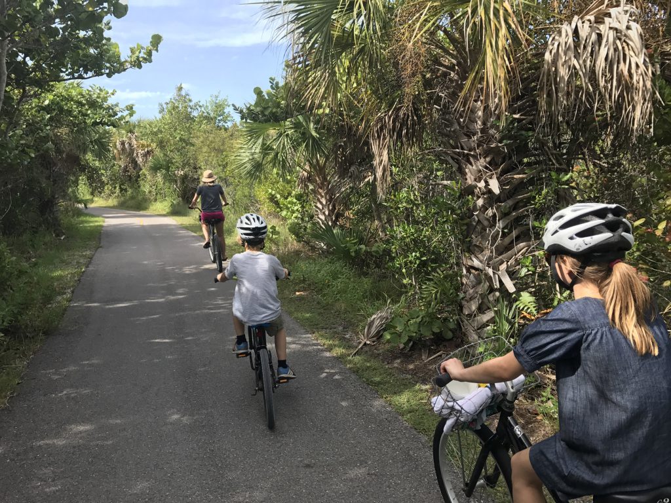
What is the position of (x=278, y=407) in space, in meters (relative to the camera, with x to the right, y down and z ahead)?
(-0.53, 1.45, 4.76)

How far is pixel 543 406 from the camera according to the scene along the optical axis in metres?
4.35

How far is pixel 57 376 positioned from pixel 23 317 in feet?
5.93

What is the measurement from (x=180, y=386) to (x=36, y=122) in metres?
7.81

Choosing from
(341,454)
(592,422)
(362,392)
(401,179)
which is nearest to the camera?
(592,422)

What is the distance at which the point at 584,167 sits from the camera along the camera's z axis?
5.24m

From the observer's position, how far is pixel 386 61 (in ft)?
18.3

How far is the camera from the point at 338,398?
16.1 feet

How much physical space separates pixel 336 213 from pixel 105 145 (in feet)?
27.8

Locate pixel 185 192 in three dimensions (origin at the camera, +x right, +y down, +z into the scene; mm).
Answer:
(-9092, -3561, 31156)

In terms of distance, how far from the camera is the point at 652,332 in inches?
71.7

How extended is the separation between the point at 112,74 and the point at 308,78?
4135 millimetres

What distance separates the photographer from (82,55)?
764 centimetres

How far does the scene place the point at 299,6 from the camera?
5.15 meters

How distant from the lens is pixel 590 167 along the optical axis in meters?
5.33

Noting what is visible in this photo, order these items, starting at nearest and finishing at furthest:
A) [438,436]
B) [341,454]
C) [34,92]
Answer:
[438,436] → [341,454] → [34,92]

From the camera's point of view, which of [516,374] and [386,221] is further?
[386,221]

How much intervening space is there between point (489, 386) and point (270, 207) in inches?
571

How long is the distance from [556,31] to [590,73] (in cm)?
50

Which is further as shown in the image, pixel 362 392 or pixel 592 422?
pixel 362 392

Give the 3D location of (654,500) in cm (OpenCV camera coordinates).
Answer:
(109, 85, 175)

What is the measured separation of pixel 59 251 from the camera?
1392 centimetres

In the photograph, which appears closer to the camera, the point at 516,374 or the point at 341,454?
the point at 516,374
